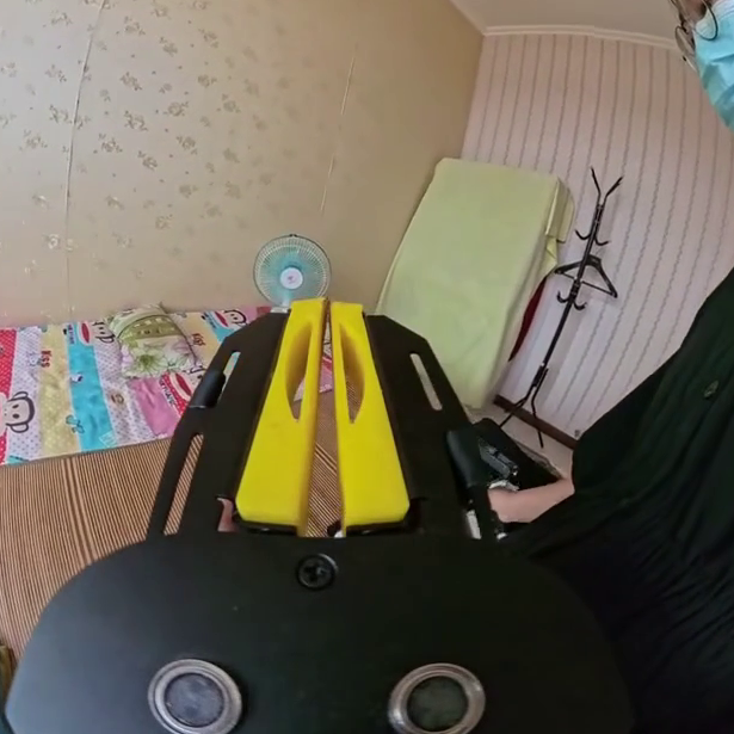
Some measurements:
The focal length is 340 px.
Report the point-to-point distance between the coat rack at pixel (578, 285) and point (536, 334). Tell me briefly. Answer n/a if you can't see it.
Best guess: 0.50 m.
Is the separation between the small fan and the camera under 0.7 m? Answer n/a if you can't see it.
No
